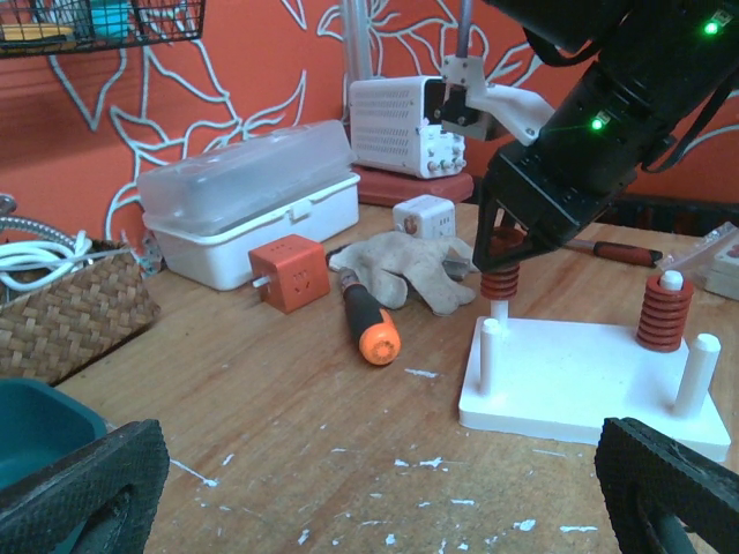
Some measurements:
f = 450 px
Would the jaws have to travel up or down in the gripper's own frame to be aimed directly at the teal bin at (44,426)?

Down

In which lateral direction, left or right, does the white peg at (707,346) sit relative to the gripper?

Right

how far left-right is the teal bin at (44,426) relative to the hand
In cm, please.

Left: 23.2 centimeters

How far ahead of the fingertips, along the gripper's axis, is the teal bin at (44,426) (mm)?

159 millimeters

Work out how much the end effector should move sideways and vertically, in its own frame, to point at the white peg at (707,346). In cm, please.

Right: 18.2 centimeters, down: 6.8 centimeters

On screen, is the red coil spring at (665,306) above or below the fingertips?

Above

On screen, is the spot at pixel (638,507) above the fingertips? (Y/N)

N

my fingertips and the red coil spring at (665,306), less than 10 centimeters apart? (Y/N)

N

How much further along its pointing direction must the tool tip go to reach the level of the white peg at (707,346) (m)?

0.139 meters

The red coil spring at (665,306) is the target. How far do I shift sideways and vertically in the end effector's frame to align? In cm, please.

Right: 20.3 centimeters, down: 8.1 centimeters

